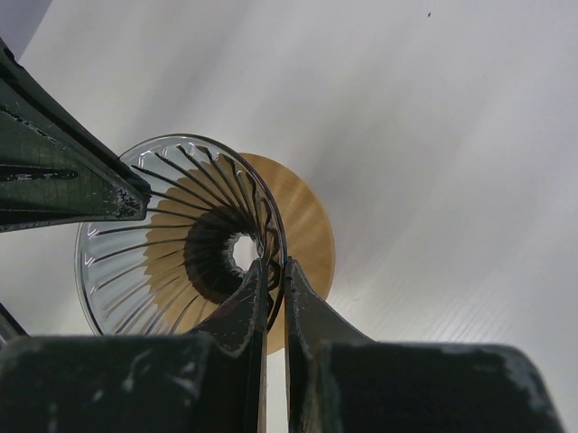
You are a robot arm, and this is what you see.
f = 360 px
**Question:** If I'm looking through this camera, how far away is the spot at pixel (528, 130)? Report lengths in mm.
**Answer:** ~281 mm

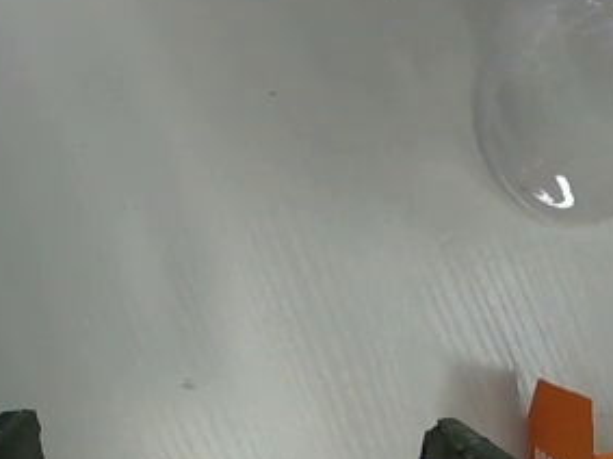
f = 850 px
**Question:** If I'm looking through this camera, how far away is the spot at pixel (555, 107)? Report lengths in mm.
**Answer:** ~334 mm

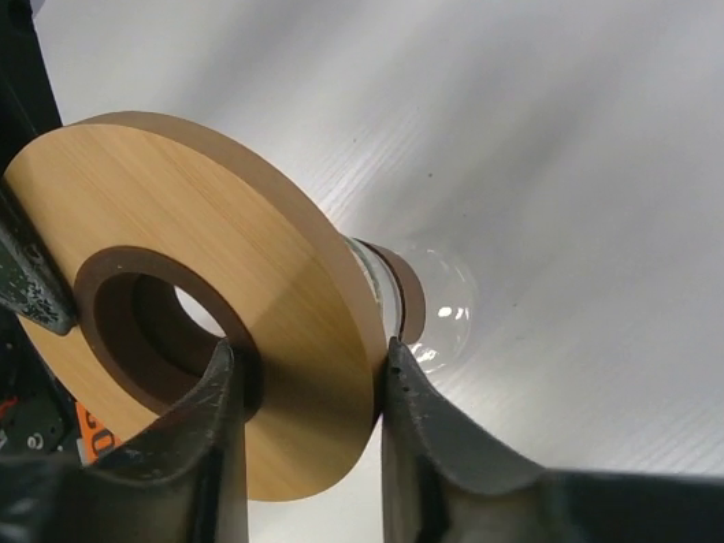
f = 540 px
**Question:** If I'm looking through this camera, how far away is the spot at pixel (267, 123)? Report lengths in mm.
**Answer:** ~389 mm

